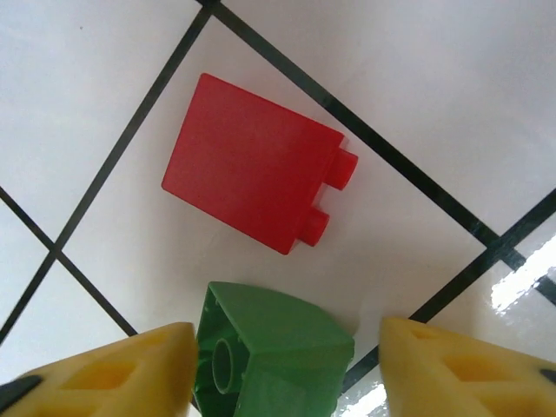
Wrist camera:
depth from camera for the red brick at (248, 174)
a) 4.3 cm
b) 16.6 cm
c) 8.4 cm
c
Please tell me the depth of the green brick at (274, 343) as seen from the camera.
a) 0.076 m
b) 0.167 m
a
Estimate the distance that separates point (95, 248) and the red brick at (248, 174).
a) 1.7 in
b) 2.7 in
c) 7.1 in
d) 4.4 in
b
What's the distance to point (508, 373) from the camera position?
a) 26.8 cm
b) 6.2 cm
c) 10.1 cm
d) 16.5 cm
b
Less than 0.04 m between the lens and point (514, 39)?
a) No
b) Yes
a
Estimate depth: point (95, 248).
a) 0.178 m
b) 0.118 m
b
